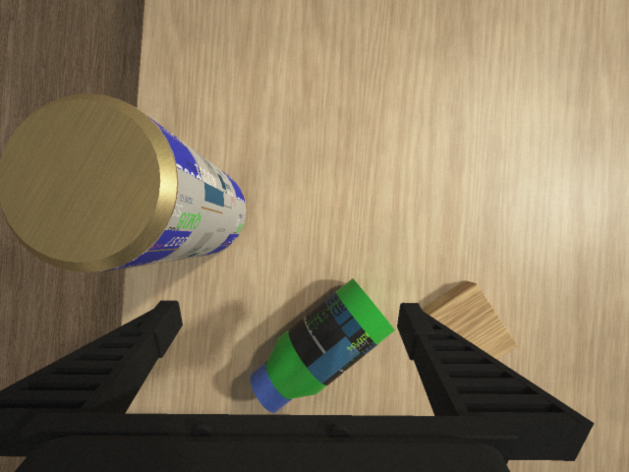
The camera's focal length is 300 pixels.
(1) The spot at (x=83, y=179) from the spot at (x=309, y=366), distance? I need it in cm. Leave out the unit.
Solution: 14.9
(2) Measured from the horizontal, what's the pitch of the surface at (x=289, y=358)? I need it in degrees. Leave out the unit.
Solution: 32
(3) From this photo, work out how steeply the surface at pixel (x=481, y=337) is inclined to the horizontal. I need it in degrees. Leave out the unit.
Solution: 0
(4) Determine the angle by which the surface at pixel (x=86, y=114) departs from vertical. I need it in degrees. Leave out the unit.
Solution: 90
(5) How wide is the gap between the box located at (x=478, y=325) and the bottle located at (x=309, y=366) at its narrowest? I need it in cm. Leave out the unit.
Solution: 2.8
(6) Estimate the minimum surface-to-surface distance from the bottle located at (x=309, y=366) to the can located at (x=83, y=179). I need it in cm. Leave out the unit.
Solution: 7.3
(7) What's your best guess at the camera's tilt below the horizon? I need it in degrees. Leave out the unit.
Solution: 89
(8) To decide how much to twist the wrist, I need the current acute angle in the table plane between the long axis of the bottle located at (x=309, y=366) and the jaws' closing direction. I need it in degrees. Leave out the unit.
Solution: 40
